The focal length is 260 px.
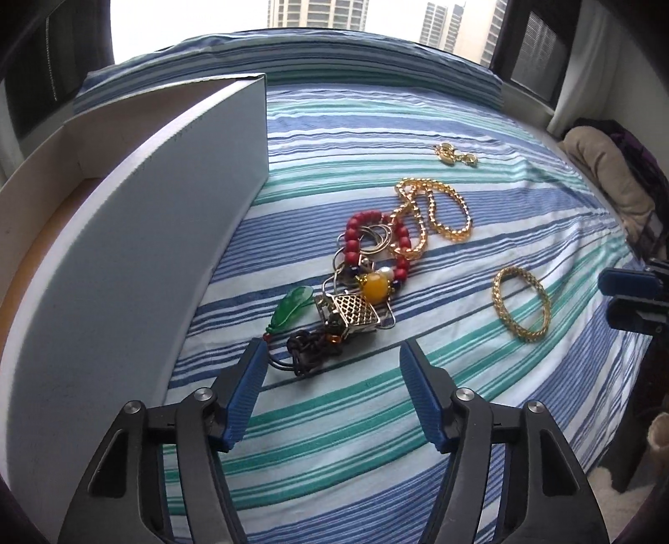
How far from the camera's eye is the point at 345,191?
22.7cm

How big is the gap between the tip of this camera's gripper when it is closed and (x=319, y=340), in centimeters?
0.8

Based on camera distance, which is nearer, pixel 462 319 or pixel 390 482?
pixel 390 482

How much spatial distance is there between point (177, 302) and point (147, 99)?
0.193 meters

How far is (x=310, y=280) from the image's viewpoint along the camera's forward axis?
169mm

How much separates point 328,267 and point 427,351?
0.087 meters

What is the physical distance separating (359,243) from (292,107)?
302 mm

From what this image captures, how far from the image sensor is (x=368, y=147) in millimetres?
283

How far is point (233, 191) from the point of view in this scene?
16.6 centimetres

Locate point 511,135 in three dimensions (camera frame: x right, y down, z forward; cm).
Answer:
(45.0, -35.3, 45.6)

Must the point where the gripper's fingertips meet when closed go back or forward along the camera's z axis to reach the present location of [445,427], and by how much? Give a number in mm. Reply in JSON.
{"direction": "back", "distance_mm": 66}

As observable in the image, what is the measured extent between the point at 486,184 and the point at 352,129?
0.193 meters

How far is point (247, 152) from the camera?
0.169 meters

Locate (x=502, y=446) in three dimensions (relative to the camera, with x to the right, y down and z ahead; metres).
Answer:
(0.109, 0.109, 0.112)

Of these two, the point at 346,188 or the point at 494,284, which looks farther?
the point at 346,188

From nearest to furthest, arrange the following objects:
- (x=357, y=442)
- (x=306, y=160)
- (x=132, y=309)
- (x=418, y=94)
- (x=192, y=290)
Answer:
(x=132, y=309)
(x=357, y=442)
(x=192, y=290)
(x=306, y=160)
(x=418, y=94)

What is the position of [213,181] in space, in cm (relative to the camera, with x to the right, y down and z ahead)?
(-7.1, -5.7, 13.5)

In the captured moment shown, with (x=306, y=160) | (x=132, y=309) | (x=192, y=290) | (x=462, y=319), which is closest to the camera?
(x=132, y=309)

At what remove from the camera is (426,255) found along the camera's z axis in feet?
0.631

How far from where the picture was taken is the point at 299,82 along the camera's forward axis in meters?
0.436

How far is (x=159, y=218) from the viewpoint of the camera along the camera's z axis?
0.095 metres

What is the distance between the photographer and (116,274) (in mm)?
74

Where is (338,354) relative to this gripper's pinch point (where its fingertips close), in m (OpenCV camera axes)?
(0.004, 0.008, 0.009)

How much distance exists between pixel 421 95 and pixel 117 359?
0.691m

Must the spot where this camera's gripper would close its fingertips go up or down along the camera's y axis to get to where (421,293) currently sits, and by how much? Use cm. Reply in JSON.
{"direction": "up", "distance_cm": 2.3}

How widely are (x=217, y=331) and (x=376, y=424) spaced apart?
0.347ft

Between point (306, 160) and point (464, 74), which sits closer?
point (306, 160)
